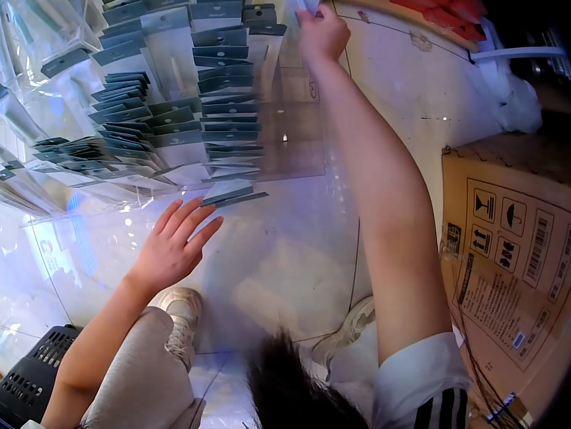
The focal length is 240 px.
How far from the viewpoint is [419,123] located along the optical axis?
0.488 meters

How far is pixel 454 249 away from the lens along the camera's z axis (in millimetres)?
552

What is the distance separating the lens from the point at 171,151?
280 mm

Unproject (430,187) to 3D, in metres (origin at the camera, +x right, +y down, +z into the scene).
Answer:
(0.395, -0.070, 0.553)

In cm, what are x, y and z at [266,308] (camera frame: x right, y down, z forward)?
(-3.7, 21.8, 52.4)

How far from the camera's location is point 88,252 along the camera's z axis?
207.4 cm

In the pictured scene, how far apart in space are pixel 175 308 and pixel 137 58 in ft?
1.507

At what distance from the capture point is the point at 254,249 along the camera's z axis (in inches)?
18.72

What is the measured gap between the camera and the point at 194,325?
0.442 metres

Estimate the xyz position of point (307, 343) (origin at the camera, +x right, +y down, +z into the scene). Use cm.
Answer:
(7.6, 35.5, 59.7)

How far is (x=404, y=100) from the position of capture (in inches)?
18.33

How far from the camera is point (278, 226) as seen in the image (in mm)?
476

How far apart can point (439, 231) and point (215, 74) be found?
0.697 metres

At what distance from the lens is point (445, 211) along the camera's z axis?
22.43 inches
